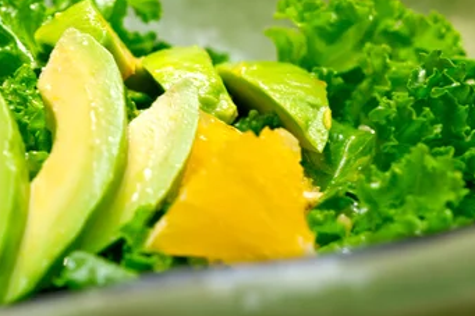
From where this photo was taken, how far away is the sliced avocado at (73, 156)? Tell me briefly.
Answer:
I'd estimate 36.3 cm.
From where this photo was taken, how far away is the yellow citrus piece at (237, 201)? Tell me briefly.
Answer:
I'd estimate 35.7 cm.
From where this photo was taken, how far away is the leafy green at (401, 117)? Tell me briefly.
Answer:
I'd estimate 40.5 cm.
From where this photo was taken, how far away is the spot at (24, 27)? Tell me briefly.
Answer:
I'd estimate 45.0 cm.
